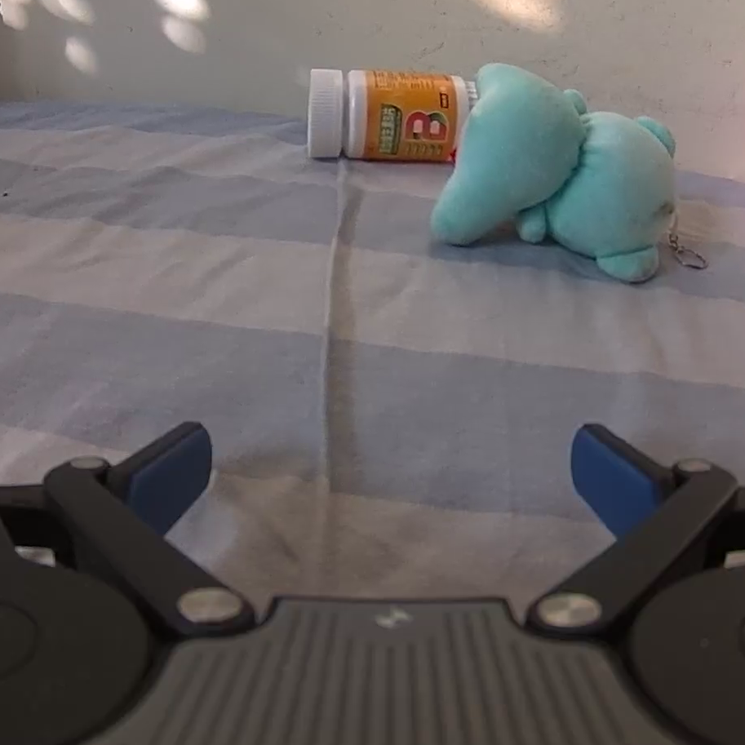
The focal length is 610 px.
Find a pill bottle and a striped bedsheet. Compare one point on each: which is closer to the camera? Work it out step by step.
Pill bottle: pixel (383, 116), depth ≈ 32.6 cm
Striped bedsheet: pixel (19, 289), depth ≈ 21.7 cm
Compare the depths: 21.7 < 32.6
Closer: striped bedsheet
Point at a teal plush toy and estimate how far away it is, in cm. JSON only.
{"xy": [591, 182], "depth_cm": 25.1}
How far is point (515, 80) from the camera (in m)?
0.26
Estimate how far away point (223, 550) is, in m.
0.14
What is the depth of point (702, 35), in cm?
35.9
